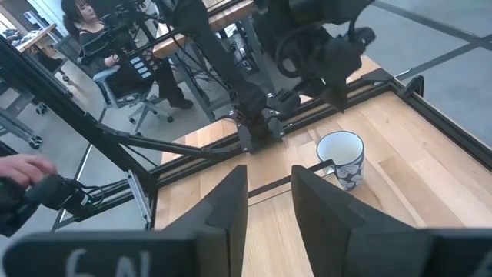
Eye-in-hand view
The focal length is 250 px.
Measured at the fingertips, my distance to the patterned cup is 427 mm.
